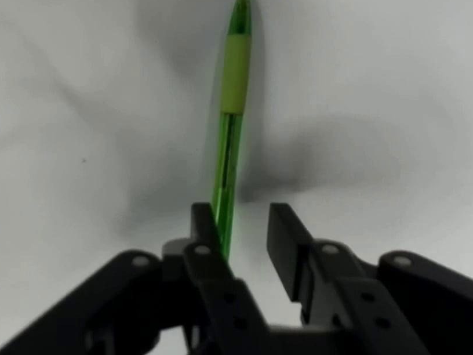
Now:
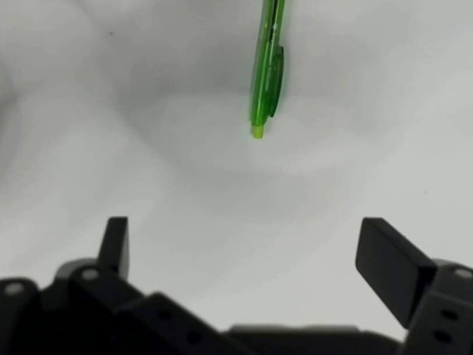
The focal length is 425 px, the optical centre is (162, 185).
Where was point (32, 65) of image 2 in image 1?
out of view
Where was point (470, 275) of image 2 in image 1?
on the gripper
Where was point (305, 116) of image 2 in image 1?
hidden
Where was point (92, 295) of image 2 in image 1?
on the gripper
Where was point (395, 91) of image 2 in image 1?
[428, 242]
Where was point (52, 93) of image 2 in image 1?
[11, 225]
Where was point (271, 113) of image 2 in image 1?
hidden
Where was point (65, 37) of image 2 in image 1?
[29, 164]
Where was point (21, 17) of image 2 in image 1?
out of view
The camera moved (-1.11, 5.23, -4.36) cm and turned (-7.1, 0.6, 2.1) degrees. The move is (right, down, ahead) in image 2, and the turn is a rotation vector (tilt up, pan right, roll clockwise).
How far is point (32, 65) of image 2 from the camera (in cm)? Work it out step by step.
Match in image 1: out of view, so can't triangulate
Depth by eye: about 25.1 cm
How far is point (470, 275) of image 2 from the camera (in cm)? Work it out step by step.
Match in image 1: it moves with the camera, so can't triangulate
Depth by eye: about 11.4 cm
